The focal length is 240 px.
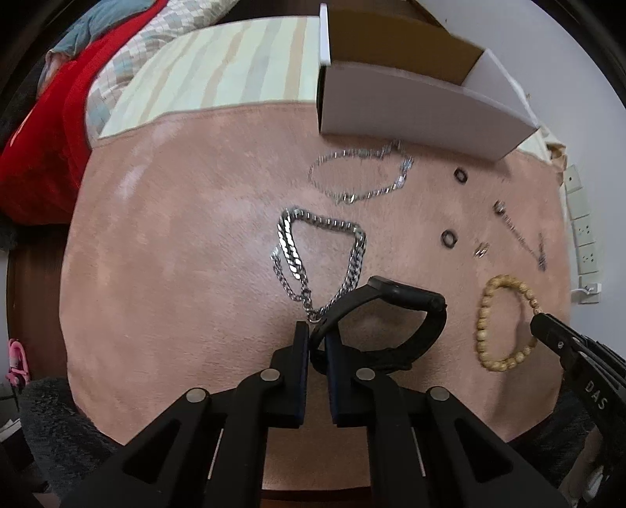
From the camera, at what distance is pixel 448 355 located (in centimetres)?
15.0

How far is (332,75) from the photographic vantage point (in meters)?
0.108

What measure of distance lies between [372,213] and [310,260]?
55 mm

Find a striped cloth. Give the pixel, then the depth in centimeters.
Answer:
(219, 74), 17.8 centimeters

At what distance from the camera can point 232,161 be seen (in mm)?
165

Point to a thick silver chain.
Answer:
(290, 242)

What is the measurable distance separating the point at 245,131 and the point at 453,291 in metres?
0.206

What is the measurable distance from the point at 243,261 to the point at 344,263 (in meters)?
0.068

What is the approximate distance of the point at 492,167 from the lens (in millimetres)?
173

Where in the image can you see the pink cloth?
(176, 274)

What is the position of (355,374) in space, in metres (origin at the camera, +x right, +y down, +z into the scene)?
(0.014, 0.038, 0.076)

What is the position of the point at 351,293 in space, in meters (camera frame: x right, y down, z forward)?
(0.018, 0.014, 0.120)

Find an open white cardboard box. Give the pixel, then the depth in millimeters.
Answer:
(411, 113), 136 millimeters

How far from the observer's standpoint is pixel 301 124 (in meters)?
0.171

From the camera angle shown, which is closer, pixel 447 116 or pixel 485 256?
pixel 447 116

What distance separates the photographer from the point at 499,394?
0.477 feet

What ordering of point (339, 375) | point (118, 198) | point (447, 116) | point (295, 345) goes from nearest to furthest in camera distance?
point (339, 375)
point (295, 345)
point (447, 116)
point (118, 198)

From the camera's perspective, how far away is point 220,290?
5.98 inches

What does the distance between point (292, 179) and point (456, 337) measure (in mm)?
170

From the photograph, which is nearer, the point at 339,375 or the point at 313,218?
the point at 339,375

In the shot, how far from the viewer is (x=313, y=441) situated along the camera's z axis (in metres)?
0.138

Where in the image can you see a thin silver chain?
(352, 156)

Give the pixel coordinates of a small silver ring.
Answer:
(481,249)
